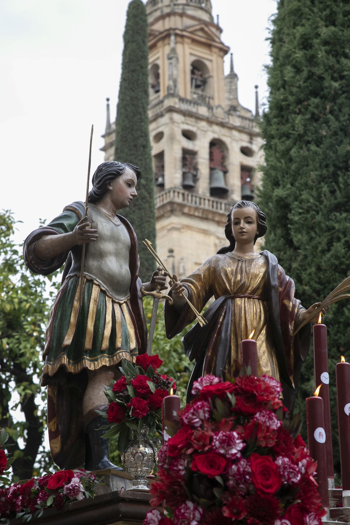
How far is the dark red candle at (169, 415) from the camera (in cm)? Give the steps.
Opposite edges: (171, 393), (169, 438)
Actual size ≈ 18.9 cm
Size in pixels = √((171 − 169)² + (438 − 393)²) = 45 px
Focal length ≈ 980 px
Depth = focal length × actual size / size in pixels = 980 × 18.9 / 45 = 411.6 cm
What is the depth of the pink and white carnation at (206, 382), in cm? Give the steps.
Opposite edges: (191, 393), (218, 377)
Actual size ≈ 13.1 cm
Size in pixels = √((218 − 191)² + (393 − 377)²) = 31 px
Depth = focal length × actual size / size in pixels = 980 × 13.1 / 31 = 414.1 cm
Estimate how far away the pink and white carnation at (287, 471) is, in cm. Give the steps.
Opposite edges: (280, 455), (291, 484)
Actual size ≈ 11.9 cm
Size in pixels = √((291 − 280)² + (484 − 455)²) = 31 px
Depth = focal length × actual size / size in pixels = 980 × 11.9 / 31 = 376.2 cm
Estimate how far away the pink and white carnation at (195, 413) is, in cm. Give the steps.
Opposite edges: (185, 424), (207, 402)
Actual size ≈ 12.5 cm
Size in pixels = √((207 − 185)² + (424 − 402)²) = 31 px
Depth = focal length × actual size / size in pixels = 980 × 12.5 / 31 = 395.2 cm
